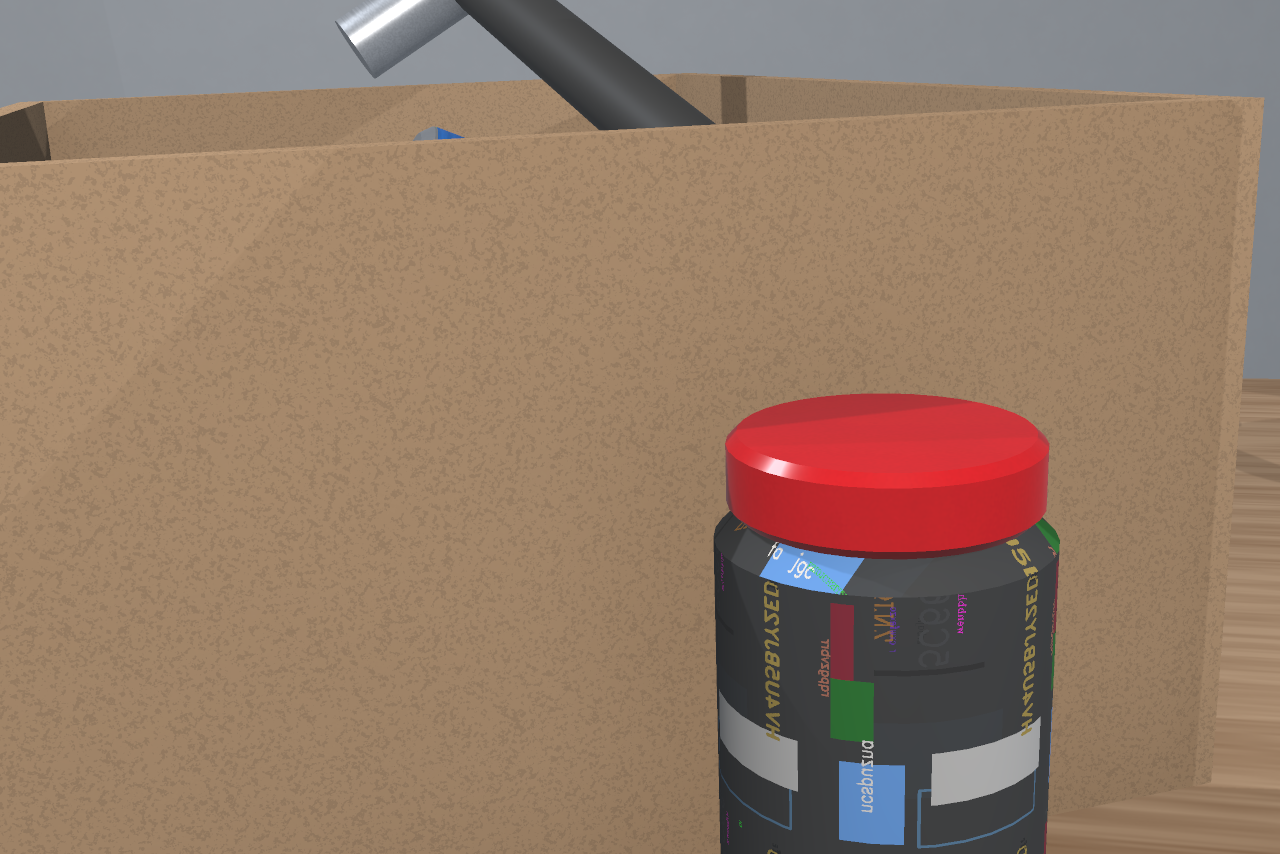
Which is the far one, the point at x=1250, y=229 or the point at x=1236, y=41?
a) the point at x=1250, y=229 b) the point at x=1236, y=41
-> b) the point at x=1236, y=41
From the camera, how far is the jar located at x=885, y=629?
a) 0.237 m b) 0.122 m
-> a) 0.237 m
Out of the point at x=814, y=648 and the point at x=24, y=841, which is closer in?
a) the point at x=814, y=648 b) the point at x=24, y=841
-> a) the point at x=814, y=648
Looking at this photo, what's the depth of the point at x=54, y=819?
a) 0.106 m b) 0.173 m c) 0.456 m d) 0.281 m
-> d) 0.281 m
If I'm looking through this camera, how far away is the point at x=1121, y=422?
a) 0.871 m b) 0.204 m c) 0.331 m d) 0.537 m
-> c) 0.331 m
